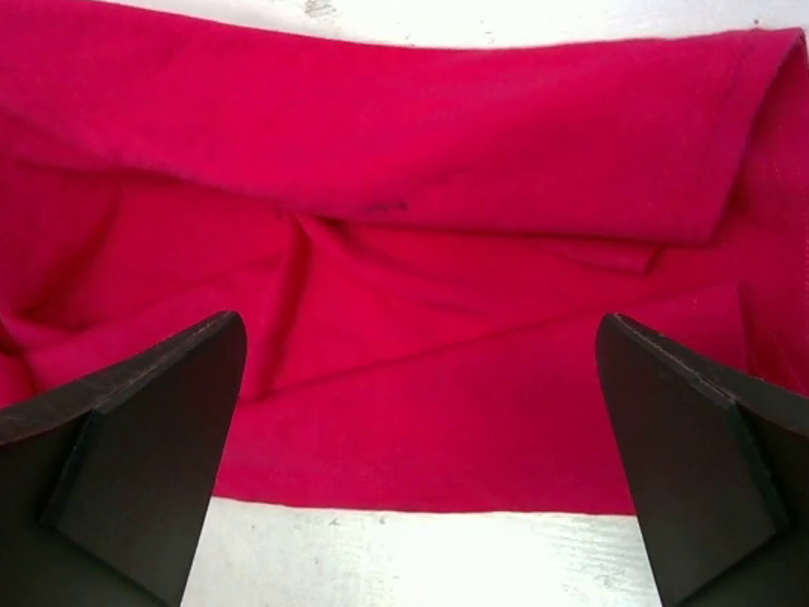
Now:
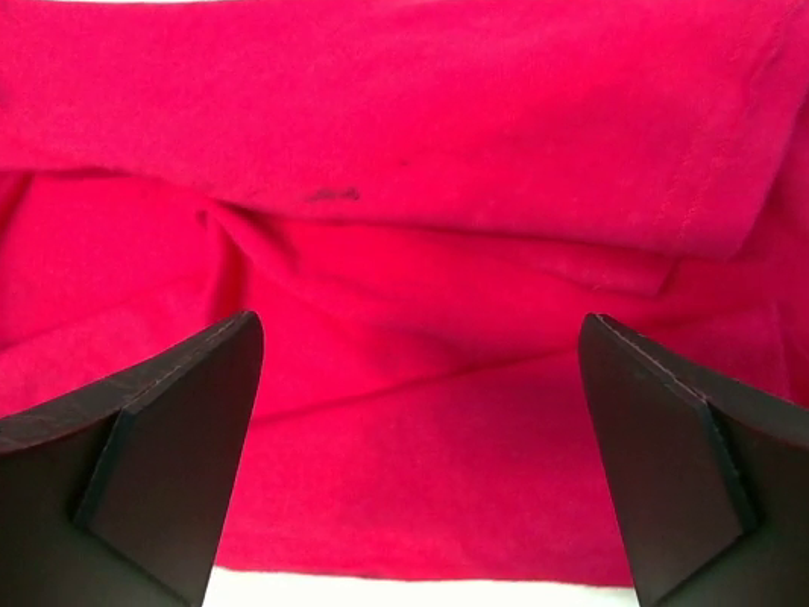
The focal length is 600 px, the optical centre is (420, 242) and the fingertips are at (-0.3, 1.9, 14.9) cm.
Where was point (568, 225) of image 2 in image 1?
[574, 224]
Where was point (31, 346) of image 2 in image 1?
[128, 319]
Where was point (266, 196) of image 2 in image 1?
[330, 207]
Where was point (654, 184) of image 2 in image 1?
[641, 189]
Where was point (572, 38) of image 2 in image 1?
[574, 81]
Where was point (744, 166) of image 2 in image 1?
[709, 173]
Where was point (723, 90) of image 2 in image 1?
[692, 115]
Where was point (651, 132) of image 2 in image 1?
[638, 150]
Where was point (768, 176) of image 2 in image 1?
[728, 181]
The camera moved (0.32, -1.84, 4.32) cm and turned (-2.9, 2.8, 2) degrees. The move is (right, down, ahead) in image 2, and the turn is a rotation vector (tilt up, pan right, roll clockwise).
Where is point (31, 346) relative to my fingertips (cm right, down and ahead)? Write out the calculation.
Same point in image 1: (128, 319)
Lens distortion: small
Corrected for the turn = (128, 319) rotated by (2.9, -2.8, -2) degrees = (95, 301)
Shift in x = 95 − 31 = 64 px
Pixels from centre = 95 − 420 = -325 px
Depth = (focal length × move right − pixels from centre × move ahead) ÷ shift = (600 × 0.32 − (-325) × 4.32) ÷ 64 = (192 − (-1404)) ÷ 64 = 1596 ÷ 64 = 24.9 cm
Right of the camera ≈ -16.4 cm
Down from the camera ≈ 4.4 cm
From the fingertips = (right, down, depth) − fingertips = (-16.4, 4.4, 24.9) − (-0.3, 1.9, 14.9) = (-16.1, 2.5, 10.0) cm
Between the fingers? no
